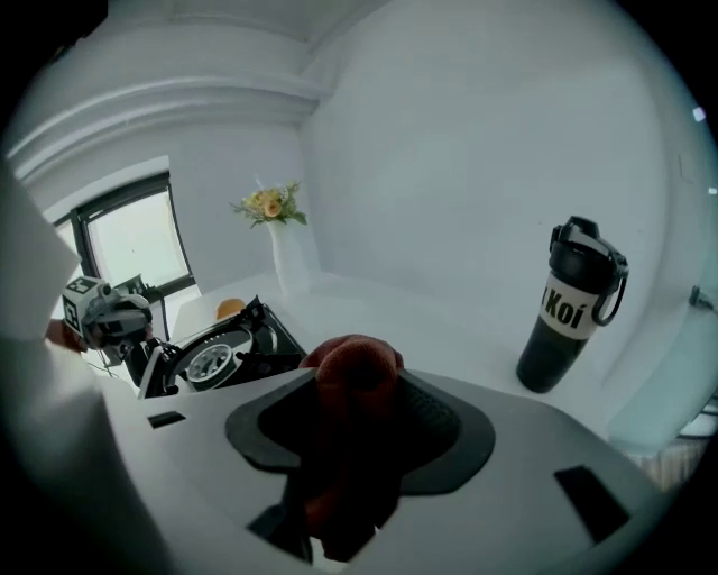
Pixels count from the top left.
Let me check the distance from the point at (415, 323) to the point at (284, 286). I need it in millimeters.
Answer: 402 mm
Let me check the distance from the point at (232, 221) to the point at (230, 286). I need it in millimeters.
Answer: 658 mm
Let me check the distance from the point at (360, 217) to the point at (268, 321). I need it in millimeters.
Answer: 976 mm
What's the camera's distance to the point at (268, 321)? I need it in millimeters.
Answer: 241 mm
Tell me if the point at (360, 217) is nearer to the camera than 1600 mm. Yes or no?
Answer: yes
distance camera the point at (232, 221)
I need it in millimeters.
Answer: 1029 mm
